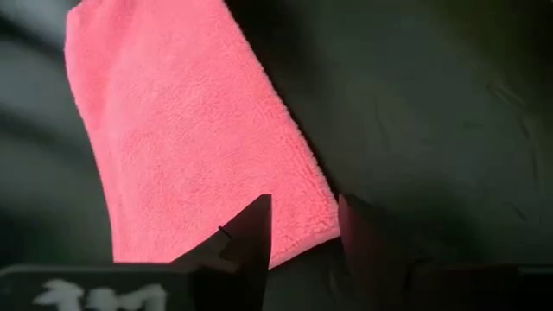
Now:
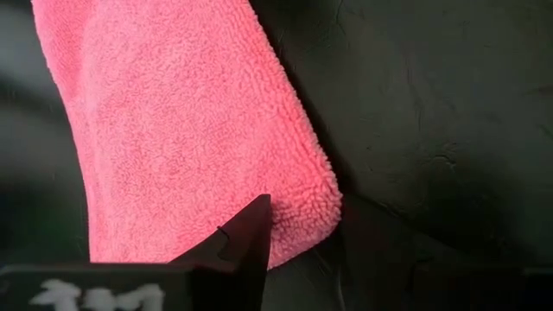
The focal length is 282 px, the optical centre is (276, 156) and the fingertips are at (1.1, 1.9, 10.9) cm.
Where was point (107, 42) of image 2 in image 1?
[132, 84]
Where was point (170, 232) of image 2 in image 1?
[192, 240]
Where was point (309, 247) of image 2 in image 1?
[313, 245]
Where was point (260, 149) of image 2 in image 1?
[272, 169]
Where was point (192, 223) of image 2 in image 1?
[211, 230]
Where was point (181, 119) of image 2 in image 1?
[199, 147]
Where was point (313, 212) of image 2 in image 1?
[315, 216]
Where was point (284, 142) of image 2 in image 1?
[293, 164]
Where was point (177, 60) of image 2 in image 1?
[196, 100]
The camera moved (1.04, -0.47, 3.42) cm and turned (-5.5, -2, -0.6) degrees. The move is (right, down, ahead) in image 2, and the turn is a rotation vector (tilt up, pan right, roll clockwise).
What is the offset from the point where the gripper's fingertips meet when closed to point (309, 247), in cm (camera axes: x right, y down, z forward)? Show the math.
In image 1: (313, 245)
Lens distortion: small
With the camera's turn undone = (313, 245) rotated by (5.5, 2, 0.6) degrees = (321, 217)
Parallax in y = 217 - 247 = -30 px
Pixels from centre = 217 - 156 = 61 px
Depth = (focal length × move down - pixels from centre × move ahead) / parallax = (282 × (-0.47) - 61 × 3.42) / (-30) = (-132.54 - 208.62) / (-30) = -341.16 / (-30) = 11.4 cm
Right of the camera = (x - centre x) × depth / focal length = (309 - 276) × 11.4 / 282 = 1.3 cm
Down from the camera = (y - centre y) × depth / focal length = (247 - 156) × 11.4 / 282 = 3.7 cm
Offset = (right, down, depth) - fingertips = (1.3, 3.7, 11.4) - (1.1, 1.9, 10.9) = (0.2, 1.8, 0.5) cm
Between the fingers? no
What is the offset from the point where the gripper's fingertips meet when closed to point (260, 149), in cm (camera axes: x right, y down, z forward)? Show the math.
In image 1: (272, 169)
Lens distortion: small
With the camera's turn undone = (272, 169) rotated by (5.5, 2, 0.6) degrees = (282, 142)
Parallax in x = 282 - 260 = 22 px
Pixels from centre = 282 - 276 = 6 px
Depth = (focal length × move right - pixels from centre × move ahead) / parallax = (282 × 1.04 - 6 × 3.42) / 22 = (293.28 - 20.52) / 22 = 272.76 / 22 = 12.4 cm
Right of the camera = (x - centre x) × depth / focal length = (260 - 276) × 12.4 / 282 = -0.7 cm
Down from the camera = (y - centre y) × depth / focal length = (149 - 156) × 12.4 / 282 = -0.3 cm
Offset = (right, down, depth) - fingertips = (-0.7, -0.3, 12.4) - (1.1, 1.9, 10.9) = (-1.8, -2.2, 1.5) cm
Between the fingers? no
